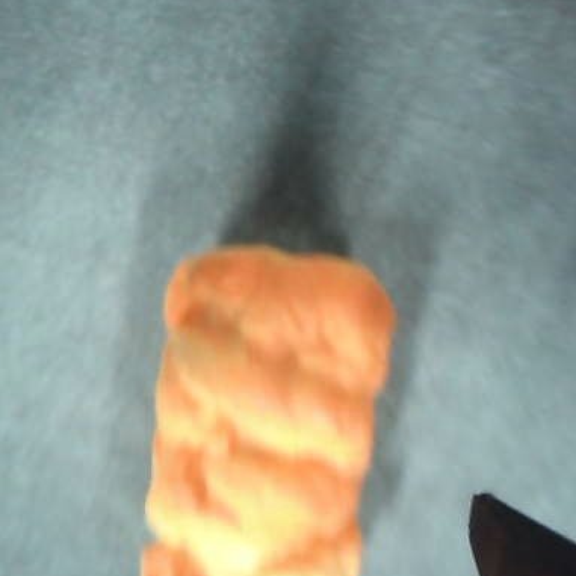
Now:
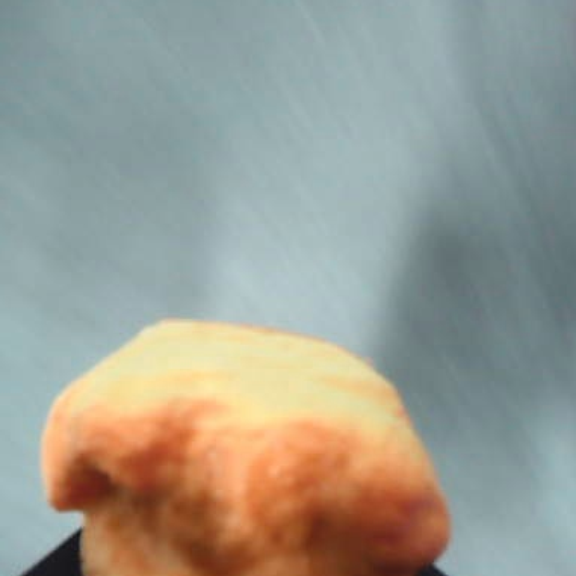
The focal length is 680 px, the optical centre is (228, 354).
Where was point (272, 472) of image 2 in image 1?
moved
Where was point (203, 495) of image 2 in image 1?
moved
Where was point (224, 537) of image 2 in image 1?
moved
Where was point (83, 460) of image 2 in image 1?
moved
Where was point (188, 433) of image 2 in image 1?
moved
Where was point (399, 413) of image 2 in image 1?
moved
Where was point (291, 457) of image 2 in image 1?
moved
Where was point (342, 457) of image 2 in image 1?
moved
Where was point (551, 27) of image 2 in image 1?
out of view
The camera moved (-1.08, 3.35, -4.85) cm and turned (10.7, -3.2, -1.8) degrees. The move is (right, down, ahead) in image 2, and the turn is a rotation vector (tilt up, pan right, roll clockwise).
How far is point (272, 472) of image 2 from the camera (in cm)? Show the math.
Same point in image 1: it moved, so can't triangulate
Estimated depth ≈ 7.7 cm
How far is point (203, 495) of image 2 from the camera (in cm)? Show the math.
Same point in image 1: it moved, so can't triangulate
Estimated depth ≈ 7.7 cm
